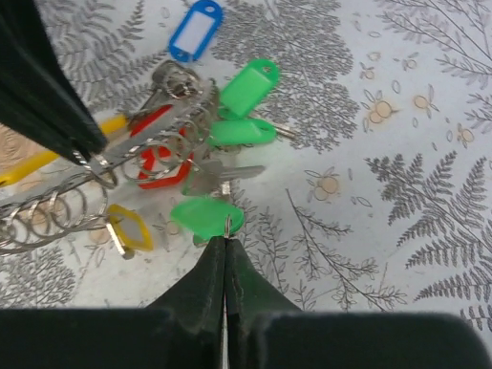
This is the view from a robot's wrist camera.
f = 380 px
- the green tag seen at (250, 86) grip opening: 0.9in
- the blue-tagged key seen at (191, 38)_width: 0.8in
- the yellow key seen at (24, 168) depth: 8.3in
